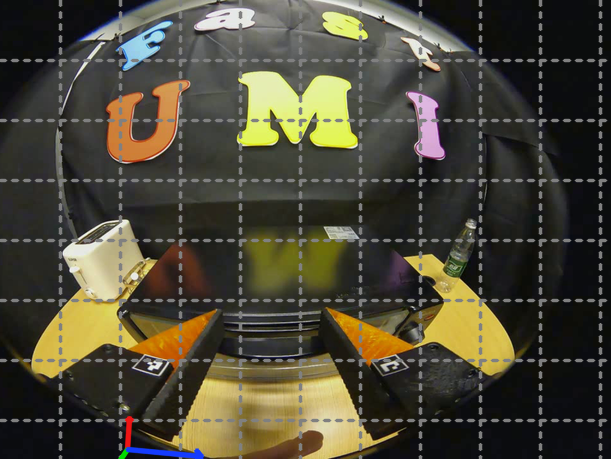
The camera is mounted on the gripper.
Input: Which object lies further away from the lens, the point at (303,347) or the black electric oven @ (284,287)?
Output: The black electric oven @ (284,287) is more distant.
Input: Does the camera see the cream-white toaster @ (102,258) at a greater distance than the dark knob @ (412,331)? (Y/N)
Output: Y
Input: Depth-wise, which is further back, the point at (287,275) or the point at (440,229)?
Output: The point at (440,229), it's more distant.
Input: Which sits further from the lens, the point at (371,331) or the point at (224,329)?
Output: The more distant is the point at (224,329).
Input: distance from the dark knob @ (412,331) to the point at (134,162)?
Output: 74.4 cm
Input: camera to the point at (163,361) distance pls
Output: Looks like 5.4 cm.
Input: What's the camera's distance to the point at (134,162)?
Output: 40.8 cm or so.
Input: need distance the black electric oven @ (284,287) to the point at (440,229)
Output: About 77.0 cm.
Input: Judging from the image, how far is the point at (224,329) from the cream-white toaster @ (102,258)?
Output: Just about 39.6 cm.
